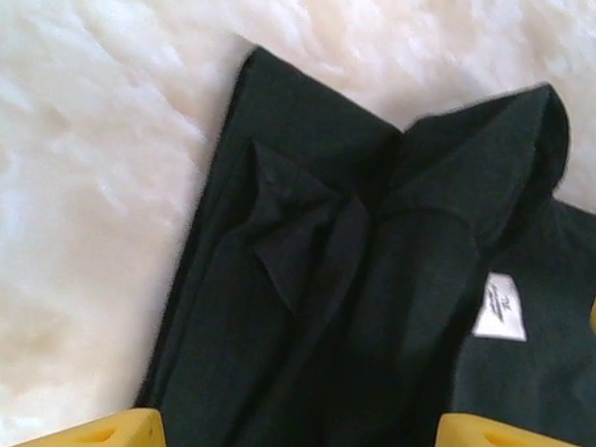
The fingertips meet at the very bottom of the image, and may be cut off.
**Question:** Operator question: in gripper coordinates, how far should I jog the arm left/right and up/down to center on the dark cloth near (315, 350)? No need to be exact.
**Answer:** You'd move 0.01 metres to the right and 0.05 metres down.

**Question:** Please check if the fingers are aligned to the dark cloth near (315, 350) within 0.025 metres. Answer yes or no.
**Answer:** no

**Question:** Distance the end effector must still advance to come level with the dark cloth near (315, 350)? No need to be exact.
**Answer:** 0.10 metres more.

